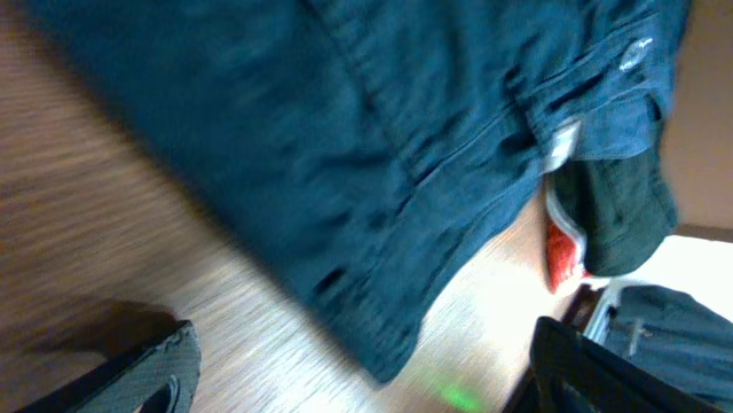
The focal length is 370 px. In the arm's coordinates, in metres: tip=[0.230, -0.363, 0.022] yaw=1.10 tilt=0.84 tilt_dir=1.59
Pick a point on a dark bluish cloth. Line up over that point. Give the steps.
Dark bluish cloth: at (352, 119)
Where the gripper would land: (285, 302)
Error right in the picture ≈ 0.022 m
Error up in the picture ≈ 0.060 m
Picture right, in the arm's axes = (cos(yaw), sin(yaw)) = (cos(1.10), sin(1.10)) = (0.454, 0.891)
Picture up, in the arm's axes = (-sin(yaw), cos(yaw)) = (-0.891, 0.454)
Move = error right × picture right + error up × picture up = 0.022 × (0.454, 0.891) + 0.060 × (-0.891, 0.454) = (-0.043, 0.047) m
Target = tip + move = (0.230, -0.363) + (-0.043, 0.047) = (0.187, -0.316) m
Length of the move = √((-0.043)² + 0.047²) = 0.064 m
Lined up to begin with (within 0.02 m)? 0.064 ≥ 0.02, so no
